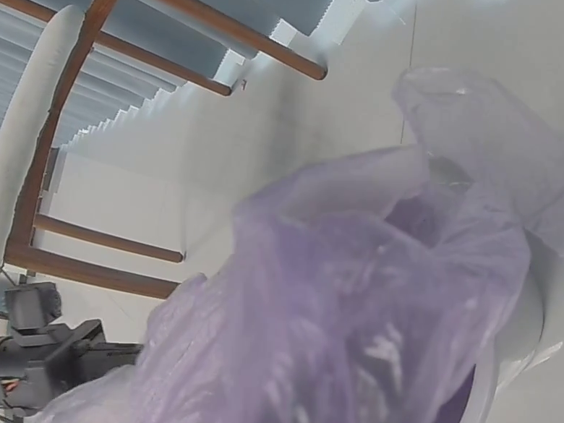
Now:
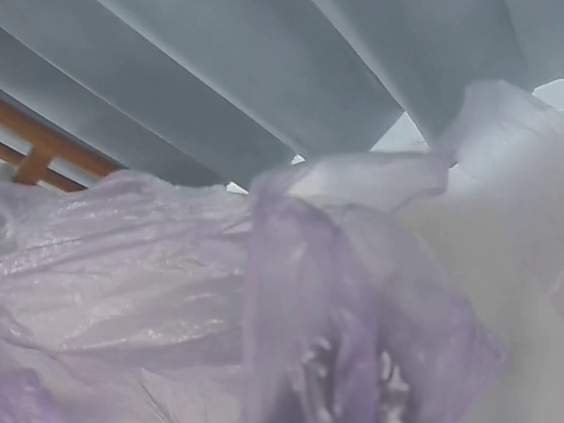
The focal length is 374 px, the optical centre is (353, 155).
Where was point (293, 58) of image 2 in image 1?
out of view
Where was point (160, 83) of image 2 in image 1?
out of view
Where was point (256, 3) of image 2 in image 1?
out of view
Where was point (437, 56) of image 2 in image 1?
out of view
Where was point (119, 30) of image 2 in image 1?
out of view
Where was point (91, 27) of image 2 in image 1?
out of view
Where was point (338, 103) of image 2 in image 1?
out of view
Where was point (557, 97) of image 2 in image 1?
out of view
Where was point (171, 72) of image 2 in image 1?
out of view
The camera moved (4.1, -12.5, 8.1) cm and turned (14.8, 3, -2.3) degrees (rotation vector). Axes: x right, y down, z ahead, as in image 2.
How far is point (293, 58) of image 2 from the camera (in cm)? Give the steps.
Same point in image 1: out of view, so can't triangulate
Estimated depth ~ 42.1 cm
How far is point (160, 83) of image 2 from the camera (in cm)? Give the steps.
Same point in image 1: out of view, so can't triangulate
Estimated depth ~ 45.4 cm
